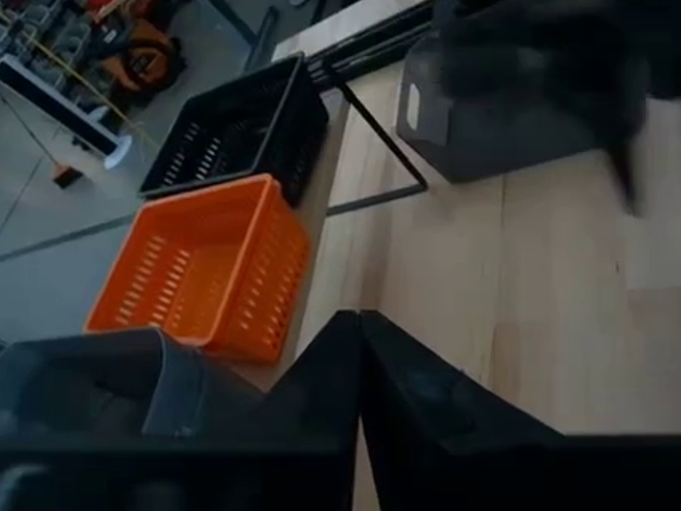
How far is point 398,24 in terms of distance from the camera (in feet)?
2.277

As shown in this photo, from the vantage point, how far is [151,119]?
3.754m

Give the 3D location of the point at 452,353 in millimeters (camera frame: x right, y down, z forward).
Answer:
(91, 80, 429)

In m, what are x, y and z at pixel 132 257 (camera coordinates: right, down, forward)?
(-0.165, 0.001, 0.403)

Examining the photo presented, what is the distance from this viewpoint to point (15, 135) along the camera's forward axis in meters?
4.842

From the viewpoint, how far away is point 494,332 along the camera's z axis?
1.373ft

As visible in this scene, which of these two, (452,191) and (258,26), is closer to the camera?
(452,191)

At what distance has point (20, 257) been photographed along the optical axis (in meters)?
3.914

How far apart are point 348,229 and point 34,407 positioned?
0.344 meters

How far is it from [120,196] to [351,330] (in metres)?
3.660

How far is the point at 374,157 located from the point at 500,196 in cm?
17.8

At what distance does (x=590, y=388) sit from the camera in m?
0.359

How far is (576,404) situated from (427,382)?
0.332m

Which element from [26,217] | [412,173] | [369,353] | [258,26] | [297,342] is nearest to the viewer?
[369,353]

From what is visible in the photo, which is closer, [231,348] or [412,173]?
[231,348]

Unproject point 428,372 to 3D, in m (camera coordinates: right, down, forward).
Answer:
(0.013, 0.017, 0.077)

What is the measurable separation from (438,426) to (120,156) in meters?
4.127

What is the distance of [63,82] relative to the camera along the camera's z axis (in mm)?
3775

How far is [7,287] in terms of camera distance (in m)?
3.754

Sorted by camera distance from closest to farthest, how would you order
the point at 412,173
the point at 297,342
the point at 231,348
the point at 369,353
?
the point at 369,353 → the point at 231,348 → the point at 297,342 → the point at 412,173

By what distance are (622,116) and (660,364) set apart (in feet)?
0.662

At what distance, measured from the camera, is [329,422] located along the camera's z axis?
0.061m
